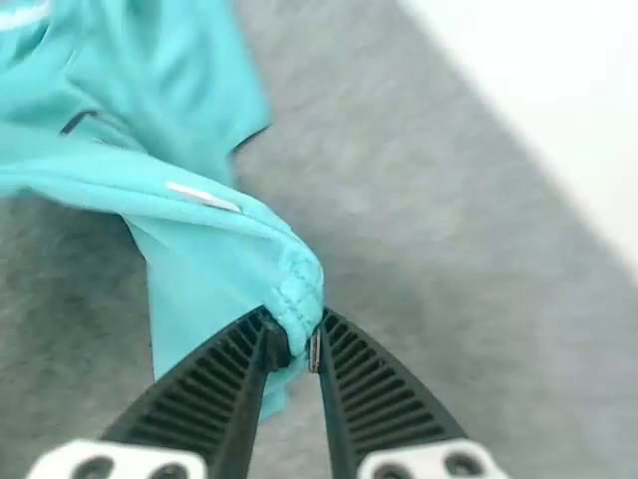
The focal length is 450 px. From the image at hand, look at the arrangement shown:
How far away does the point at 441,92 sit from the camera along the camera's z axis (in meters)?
0.38

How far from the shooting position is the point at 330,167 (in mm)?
341

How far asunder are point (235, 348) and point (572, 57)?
35.0 centimetres

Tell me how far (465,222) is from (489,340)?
3.77 inches

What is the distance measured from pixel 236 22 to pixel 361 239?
18.7 cm

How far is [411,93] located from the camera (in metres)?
0.37

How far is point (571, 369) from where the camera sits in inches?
14.58

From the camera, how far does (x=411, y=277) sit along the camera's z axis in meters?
0.34

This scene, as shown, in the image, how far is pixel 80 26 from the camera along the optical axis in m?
0.28

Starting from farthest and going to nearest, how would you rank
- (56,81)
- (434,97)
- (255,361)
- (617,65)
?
1. (434,97)
2. (617,65)
3. (56,81)
4. (255,361)

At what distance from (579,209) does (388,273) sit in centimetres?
19.4

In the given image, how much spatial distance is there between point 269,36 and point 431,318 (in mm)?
247

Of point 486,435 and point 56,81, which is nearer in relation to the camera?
point 56,81

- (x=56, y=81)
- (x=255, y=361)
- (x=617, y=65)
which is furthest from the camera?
(x=617, y=65)

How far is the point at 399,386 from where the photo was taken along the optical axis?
99 mm

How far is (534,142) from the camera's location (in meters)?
0.40

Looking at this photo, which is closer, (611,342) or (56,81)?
(56,81)

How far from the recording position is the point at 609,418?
1.225 ft

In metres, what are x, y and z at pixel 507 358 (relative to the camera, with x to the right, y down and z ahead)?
(0.141, 0.094, 0.356)

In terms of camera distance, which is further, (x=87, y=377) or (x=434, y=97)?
(x=434, y=97)

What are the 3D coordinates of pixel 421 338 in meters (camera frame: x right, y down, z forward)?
(0.070, 0.074, 0.339)

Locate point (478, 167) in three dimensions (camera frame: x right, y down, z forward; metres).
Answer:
(0.125, -0.061, 0.376)

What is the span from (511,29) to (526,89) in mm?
52
